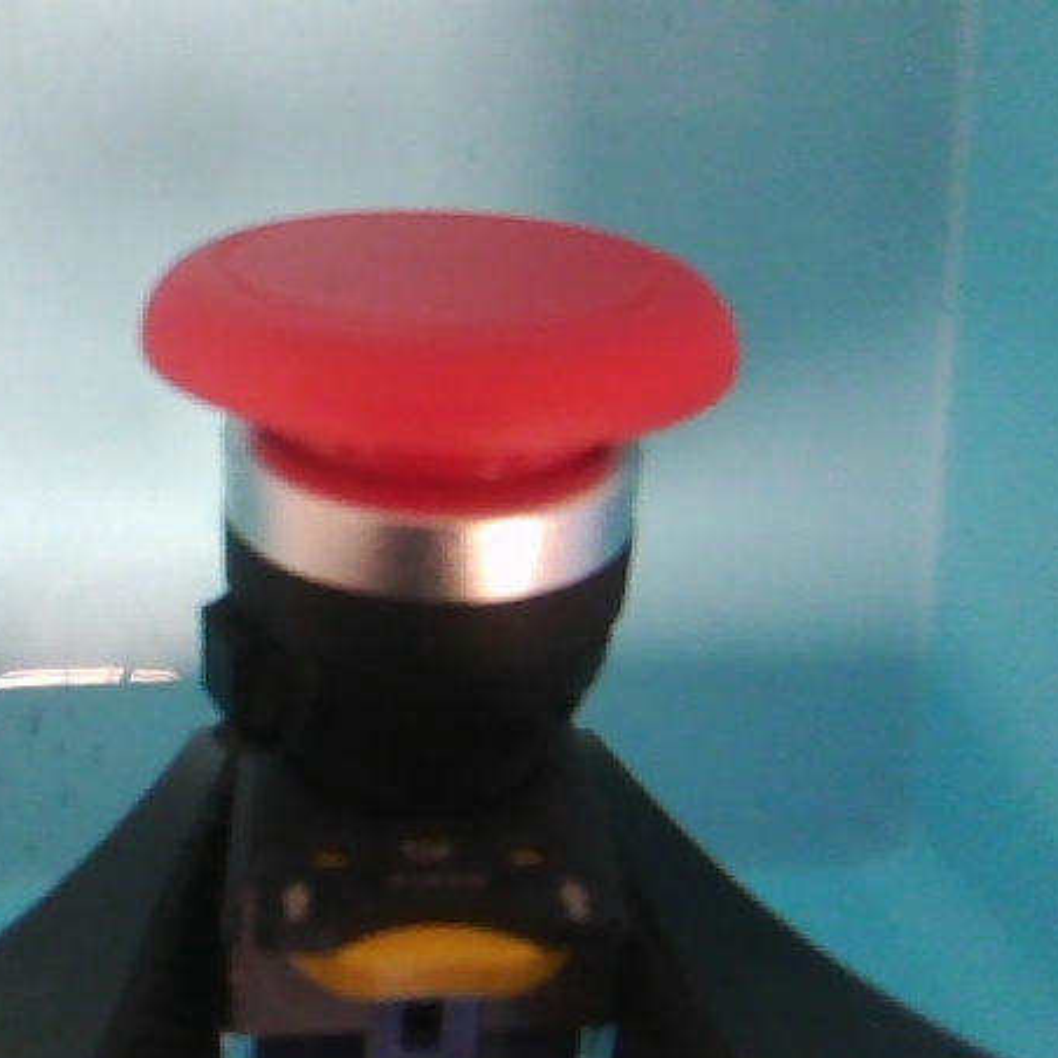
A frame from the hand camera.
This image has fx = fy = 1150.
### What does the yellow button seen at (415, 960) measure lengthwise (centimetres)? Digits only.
1.9

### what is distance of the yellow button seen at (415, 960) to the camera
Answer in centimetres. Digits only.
8.1

